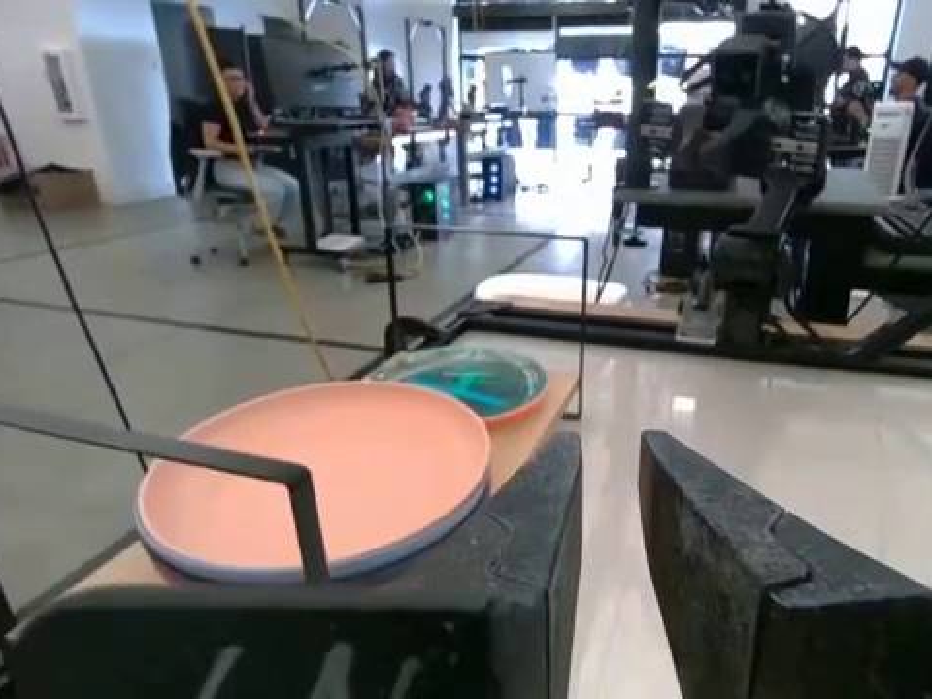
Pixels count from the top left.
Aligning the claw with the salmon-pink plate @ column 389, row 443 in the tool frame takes 12 cm left and 15 cm down.
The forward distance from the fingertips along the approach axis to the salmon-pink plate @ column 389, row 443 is 29 cm.
